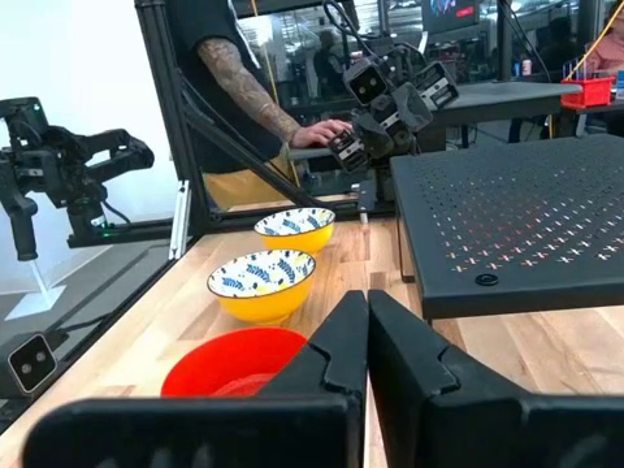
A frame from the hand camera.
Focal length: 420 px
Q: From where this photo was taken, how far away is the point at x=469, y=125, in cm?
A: Looks like 117.5 centimetres.
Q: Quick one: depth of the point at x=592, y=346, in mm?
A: Approximately 356 millimetres.
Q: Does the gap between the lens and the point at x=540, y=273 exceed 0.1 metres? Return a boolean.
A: True
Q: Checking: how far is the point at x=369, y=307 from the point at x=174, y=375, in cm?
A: Roughly 29.3 centimetres.
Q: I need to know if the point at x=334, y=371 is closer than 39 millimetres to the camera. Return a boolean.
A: False
